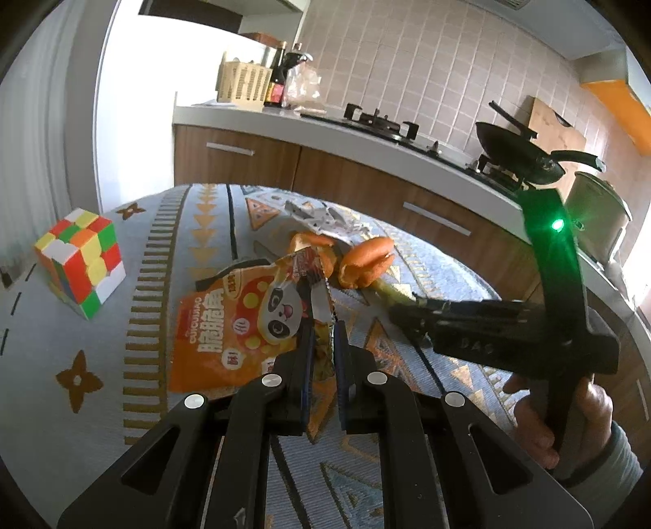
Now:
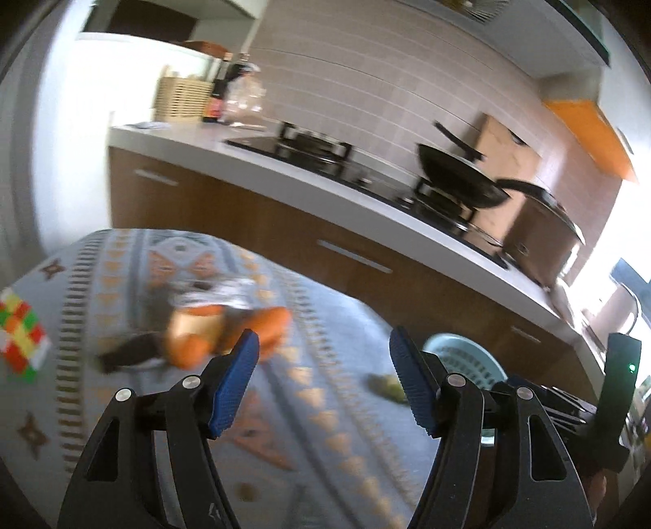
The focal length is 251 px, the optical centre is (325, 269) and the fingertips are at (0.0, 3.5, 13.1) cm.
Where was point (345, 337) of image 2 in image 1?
[448, 282]
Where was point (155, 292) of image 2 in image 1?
[256, 228]
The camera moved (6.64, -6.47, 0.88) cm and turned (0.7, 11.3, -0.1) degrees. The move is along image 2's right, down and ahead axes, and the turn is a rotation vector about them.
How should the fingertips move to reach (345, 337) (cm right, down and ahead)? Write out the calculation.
In image 1: (448, 282)
Lens distortion: small
With the camera's turn undone = (448, 282) rotated by (-0.7, -11.3, 0.1) degrees = (391, 284)
Parallax in y = 284 - 337 = -53 px
Pixels from centre = 284 - 269 = 15 px
Depth = (focal length * move down - pixels from centre * move ahead) / parallax = (251 * (-6.47) - 15 * 0.88) / (-53) = (-1623.97 - 13.2) / (-53) = -1637.17 / (-53) = 30.9 cm
Right of the camera ~ 2.6 cm
Down from the camera ~ 8.7 cm
From the fingertips = (right, down, depth) - fingertips = (2.6, 8.7, 30.9) - (0.0, 3.5, 13.1) = (2.6, 5.2, 17.8) cm
If I closed now, would that point be between the fingertips? no
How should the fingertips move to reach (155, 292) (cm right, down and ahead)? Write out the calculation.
In image 1: (256, 228)
Lens distortion: too large to triangulate
Depth by eye ~ 22.8 cm
Right of the camera ~ -18.6 cm
Down from the camera ~ 2.5 cm
From the fingertips = (right, down, depth) - fingertips = (-18.6, 2.5, 22.8) - (0.0, 3.5, 13.1) = (-18.6, -1.0, 9.7) cm
If I closed now, would that point be between the fingertips? no
